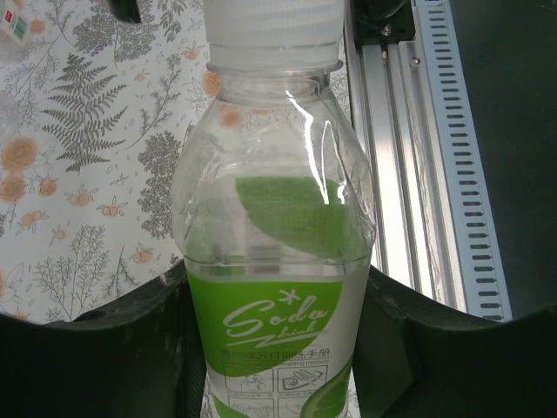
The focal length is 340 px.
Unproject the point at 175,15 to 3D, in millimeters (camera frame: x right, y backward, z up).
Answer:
(-125, -423, 244)

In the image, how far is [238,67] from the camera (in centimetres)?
7.3

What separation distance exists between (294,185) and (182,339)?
5.5cm

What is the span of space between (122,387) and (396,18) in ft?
1.496

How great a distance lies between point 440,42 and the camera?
0.401 metres

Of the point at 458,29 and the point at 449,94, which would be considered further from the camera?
the point at 458,29

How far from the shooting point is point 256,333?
0.092 m

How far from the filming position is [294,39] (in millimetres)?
70

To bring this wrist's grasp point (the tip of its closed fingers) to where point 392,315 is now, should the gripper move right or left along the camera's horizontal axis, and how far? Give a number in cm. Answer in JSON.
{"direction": "right", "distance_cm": 2.5}

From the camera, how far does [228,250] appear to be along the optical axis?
0.082 m

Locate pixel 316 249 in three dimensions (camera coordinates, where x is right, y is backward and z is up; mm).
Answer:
(10, -83, -10)

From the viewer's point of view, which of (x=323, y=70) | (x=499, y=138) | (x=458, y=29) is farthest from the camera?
(x=458, y=29)

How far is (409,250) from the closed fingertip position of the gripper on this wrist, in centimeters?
22.8

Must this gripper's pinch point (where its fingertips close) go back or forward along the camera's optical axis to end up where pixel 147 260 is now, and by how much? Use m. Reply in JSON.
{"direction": "forward", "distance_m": 0.190}

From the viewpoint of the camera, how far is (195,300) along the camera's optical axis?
0.096 metres

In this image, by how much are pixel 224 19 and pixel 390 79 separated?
1.206 feet

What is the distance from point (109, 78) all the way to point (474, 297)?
0.460m

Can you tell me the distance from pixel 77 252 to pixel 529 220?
0.458 metres

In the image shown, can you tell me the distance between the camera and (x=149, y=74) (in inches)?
15.76

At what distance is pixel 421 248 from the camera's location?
33.5 centimetres

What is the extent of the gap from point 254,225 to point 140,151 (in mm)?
332

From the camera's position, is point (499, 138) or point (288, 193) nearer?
point (288, 193)

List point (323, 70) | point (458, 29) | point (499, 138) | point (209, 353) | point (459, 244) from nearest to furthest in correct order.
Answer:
point (323, 70) → point (209, 353) → point (459, 244) → point (499, 138) → point (458, 29)

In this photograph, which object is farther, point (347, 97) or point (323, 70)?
point (347, 97)

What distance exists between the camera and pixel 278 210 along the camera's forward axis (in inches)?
3.17

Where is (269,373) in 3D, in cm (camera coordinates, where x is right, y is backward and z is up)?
(-0.2, -10.1, -4.9)

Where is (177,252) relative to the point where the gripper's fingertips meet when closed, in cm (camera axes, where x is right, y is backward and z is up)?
(-9.9, -19.1, -2.4)
